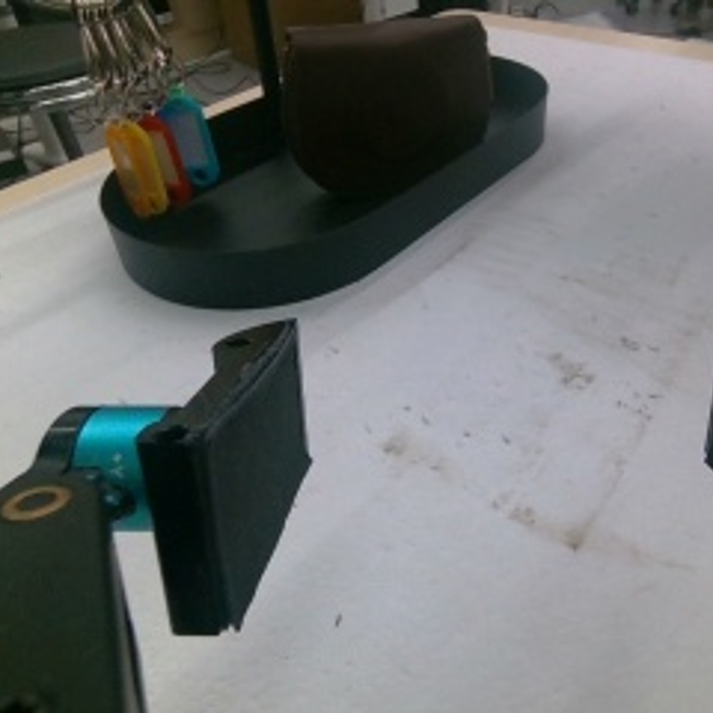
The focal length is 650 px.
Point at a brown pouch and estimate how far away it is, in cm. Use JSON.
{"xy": [387, 81], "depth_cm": 31.1}
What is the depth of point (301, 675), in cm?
16.9
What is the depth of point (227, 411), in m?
0.078
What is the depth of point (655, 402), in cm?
24.0
